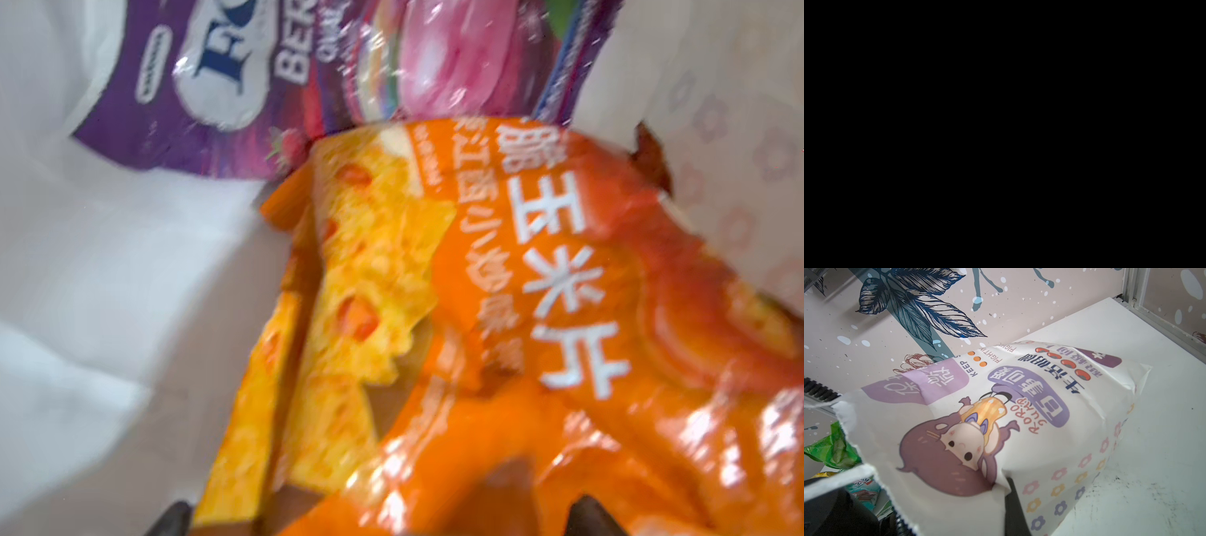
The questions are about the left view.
### Before approaching the orange packet at (x=529, y=369), how far must I move horizontally and vertically to be lined up, in mm?
Correction is 33 millimeters right and 9 millimeters up.

### Distance the end effector must still advance to come level with the orange packet at (x=529, y=369), in mm?
27 millimeters.

